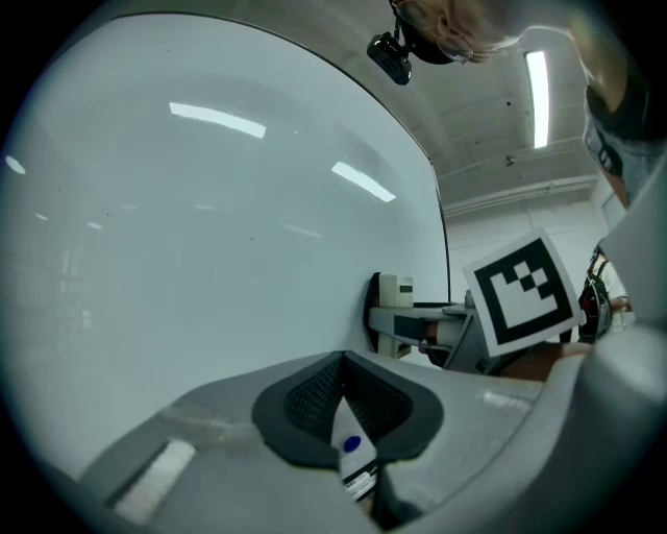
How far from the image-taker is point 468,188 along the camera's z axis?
2.213 meters

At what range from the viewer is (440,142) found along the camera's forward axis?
78.38 inches

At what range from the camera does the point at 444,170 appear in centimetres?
236.1

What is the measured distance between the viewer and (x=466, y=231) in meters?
2.504
